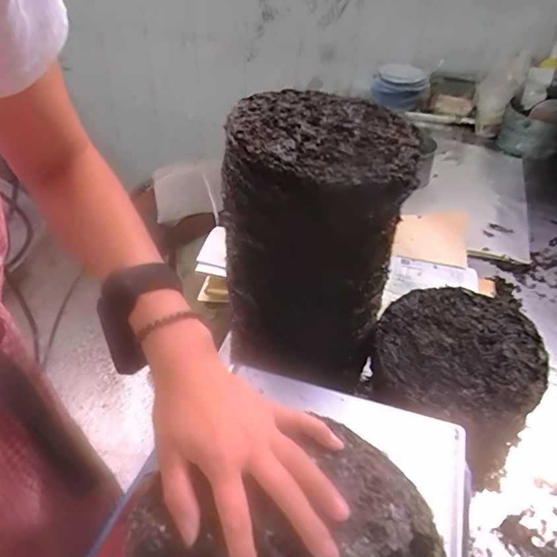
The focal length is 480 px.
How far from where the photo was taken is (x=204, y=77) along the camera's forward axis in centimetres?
169.3

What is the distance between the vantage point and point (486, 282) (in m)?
0.87

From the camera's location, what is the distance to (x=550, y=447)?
2.061 ft

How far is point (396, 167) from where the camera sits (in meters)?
0.45

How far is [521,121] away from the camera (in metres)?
1.13

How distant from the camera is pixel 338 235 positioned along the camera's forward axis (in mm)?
456

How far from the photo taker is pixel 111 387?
1449 millimetres

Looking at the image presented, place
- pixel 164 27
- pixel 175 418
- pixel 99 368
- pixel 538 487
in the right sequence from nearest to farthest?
pixel 175 418, pixel 538 487, pixel 99 368, pixel 164 27

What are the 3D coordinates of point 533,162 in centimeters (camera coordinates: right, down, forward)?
(59.1, -26.8, 111.1)

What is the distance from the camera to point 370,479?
342mm

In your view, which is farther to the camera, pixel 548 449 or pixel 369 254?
pixel 548 449

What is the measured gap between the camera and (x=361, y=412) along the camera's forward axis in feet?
1.50

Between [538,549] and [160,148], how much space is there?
1.67m

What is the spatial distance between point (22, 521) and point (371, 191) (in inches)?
17.37

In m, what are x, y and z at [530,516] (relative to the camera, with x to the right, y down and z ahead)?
(0.291, 0.275, 0.553)

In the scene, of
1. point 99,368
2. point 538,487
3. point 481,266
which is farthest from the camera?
point 99,368

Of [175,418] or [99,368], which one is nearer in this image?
[175,418]

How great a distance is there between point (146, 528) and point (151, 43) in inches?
68.55

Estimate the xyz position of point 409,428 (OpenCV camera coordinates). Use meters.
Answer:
(0.121, 0.138, 0.442)

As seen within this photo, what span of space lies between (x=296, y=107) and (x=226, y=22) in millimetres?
1275

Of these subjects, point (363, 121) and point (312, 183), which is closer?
point (312, 183)

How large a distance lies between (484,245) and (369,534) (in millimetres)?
774

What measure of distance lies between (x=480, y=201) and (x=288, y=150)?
842 millimetres
